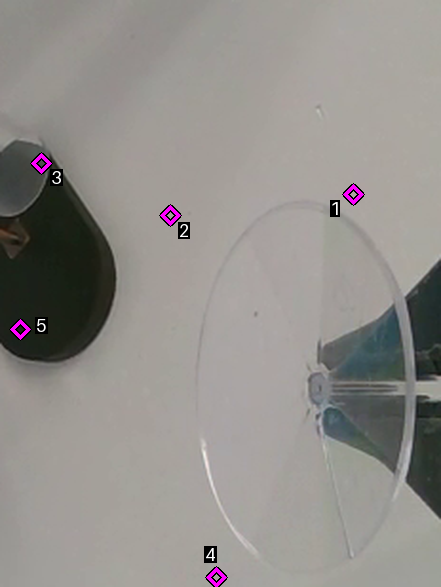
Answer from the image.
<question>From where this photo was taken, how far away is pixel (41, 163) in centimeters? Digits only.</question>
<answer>44.0</answer>
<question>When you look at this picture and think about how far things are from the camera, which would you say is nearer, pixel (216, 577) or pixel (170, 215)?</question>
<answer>pixel (216, 577)</answer>
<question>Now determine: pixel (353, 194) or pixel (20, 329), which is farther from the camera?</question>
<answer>pixel (20, 329)</answer>
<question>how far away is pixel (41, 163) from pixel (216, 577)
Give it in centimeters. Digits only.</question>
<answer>28.2</answer>
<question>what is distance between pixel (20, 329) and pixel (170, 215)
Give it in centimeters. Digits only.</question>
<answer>15.3</answer>
